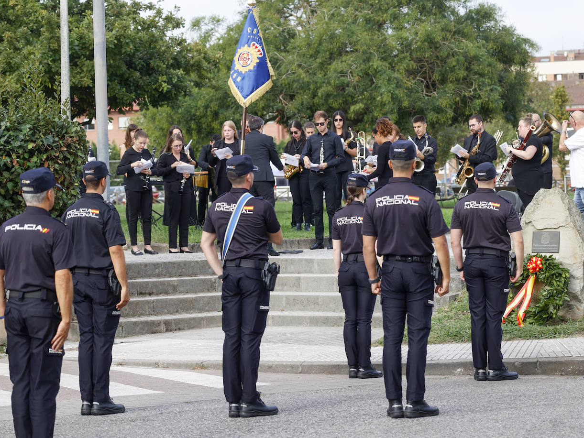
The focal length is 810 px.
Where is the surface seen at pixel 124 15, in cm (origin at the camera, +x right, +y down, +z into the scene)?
(-520, -631, 2523)

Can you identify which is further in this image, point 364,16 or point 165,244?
point 364,16

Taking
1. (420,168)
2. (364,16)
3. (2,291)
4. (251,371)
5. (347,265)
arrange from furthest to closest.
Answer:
(364,16) > (420,168) > (347,265) > (251,371) > (2,291)

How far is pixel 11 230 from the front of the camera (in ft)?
17.5

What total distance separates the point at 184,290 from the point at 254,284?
6.18 meters

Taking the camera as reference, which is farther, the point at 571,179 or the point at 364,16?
the point at 364,16

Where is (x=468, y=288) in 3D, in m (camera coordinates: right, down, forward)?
(1.77, 0.69, 8.20)

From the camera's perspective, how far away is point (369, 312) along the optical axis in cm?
854

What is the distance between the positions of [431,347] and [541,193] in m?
2.65

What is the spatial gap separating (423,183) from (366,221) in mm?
7334

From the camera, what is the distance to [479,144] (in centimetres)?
1315

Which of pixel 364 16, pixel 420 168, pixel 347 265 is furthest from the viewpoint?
pixel 364 16

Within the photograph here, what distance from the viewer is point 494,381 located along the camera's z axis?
25.8ft

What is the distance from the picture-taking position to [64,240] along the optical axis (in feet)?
17.4

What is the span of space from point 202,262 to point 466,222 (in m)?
5.98

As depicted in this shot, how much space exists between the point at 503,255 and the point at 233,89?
7358mm

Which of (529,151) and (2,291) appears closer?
(2,291)

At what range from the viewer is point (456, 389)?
24.7 ft

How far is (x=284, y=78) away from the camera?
29.7 metres

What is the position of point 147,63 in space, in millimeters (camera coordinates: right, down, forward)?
(-4587, -4928, 25764)

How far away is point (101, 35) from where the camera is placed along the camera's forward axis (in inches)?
534

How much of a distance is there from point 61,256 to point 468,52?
1024 inches

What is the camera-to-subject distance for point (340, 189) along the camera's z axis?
46.3ft
